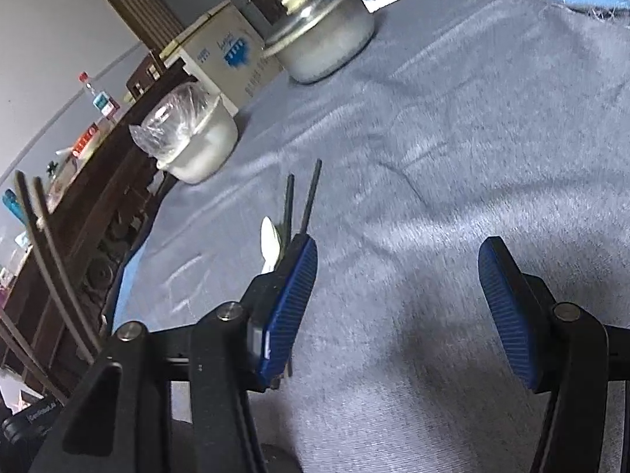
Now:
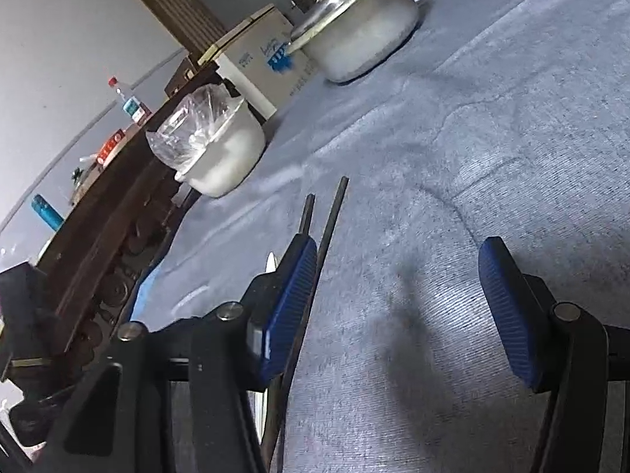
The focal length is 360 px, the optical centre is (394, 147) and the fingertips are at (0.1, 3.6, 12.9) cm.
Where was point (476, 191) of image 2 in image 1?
[418, 165]
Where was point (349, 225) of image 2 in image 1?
[325, 194]
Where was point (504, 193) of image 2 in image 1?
[437, 165]
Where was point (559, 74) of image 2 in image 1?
[480, 84]
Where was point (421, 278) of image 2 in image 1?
[384, 221]
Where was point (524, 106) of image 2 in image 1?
[452, 107]
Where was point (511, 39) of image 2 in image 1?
[449, 55]
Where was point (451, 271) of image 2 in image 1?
[403, 213]
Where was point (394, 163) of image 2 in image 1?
[359, 148]
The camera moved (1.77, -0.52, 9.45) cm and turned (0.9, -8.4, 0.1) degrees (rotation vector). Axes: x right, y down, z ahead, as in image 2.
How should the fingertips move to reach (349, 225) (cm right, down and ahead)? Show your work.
Same point in image 1: (325, 194)
Lens distortion: small
Without the rotation = (325, 194) rotated by (-0.9, 8.4, -0.1) degrees = (379, 199)
Shift in x = 379 - 349 = 30 px
Pixels from centre = 379 - 394 = -15 px
Depth = (focal length * move right - pixels from centre * move ahead) / shift = (360 * 1.77 - (-15) * 9.45) / 30 = (637.2 - (-141.75)) / 30 = 778.95 / 30 = 26.0 cm
Right of the camera: about -3.3 cm
Down from the camera: about 5.8 cm
From the fingertips = (right, down, depth) - fingertips = (-3.3, 5.8, 26.0) - (0.1, 3.6, 12.9) = (-3.4, 2.2, 13.1) cm
Between the fingers? no
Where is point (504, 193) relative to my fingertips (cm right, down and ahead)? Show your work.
Same point in image 1: (437, 165)
Lens distortion: small
Without the rotation = (437, 165) rotated by (-0.9, 8.4, -0.1) degrees = (492, 171)
Shift in y = 171 - 193 = -22 px
Pixels from centre = 171 - 147 = 24 px
Depth = (focal length * move down - pixels from centre * move ahead) / shift = (360 * (-0.52) - 24 * 9.45) / (-22) = (-187.2 - 226.8) / (-22) = -414 / (-22) = 18.8 cm
Right of the camera: about 6.0 cm
Down from the camera: about 2.5 cm
From the fingertips = (right, down, depth) - fingertips = (6.0, 2.5, 18.8) - (0.1, 3.6, 12.9) = (5.9, -1.1, 5.9) cm
Between the fingers? no
